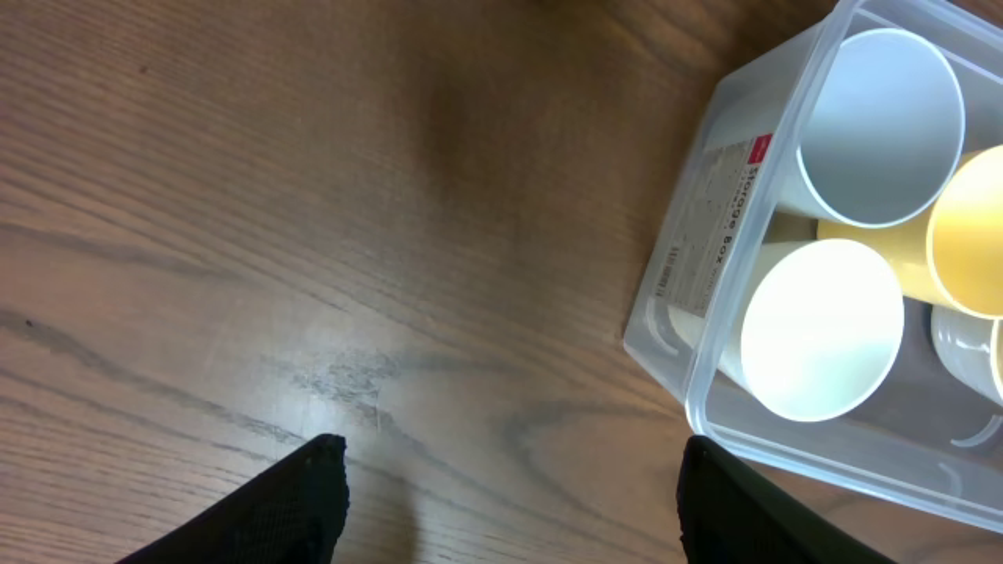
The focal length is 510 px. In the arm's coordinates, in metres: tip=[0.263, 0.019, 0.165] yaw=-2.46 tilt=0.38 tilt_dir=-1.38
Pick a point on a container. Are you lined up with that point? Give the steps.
Container: at (911, 448)
Where the gripper would land: (438, 308)
Offset right in the picture ≈ 0.307 m
Offset up in the picture ≈ -0.099 m
Picture right, in the arm's axes = (cos(yaw), sin(yaw)) = (cos(-2.46), sin(-2.46)) = (-0.777, -0.630)
Picture up, in the arm's axes = (-sin(yaw), cos(yaw)) = (0.630, -0.777)
Move = offset right × picture right + offset up × picture up = 0.307 × (-0.777, -0.630) + (-0.099) × (0.630, -0.777) = (-0.301, -0.116) m
Goal = tip + move = (0.263, 0.019) + (-0.301, -0.116) = (-0.038, -0.097) m
Distance to move = √((-0.301)² + (-0.116)²) = 0.323 m
Lined up (within 0.02 m)? 0.323 ≥ 0.02, so no
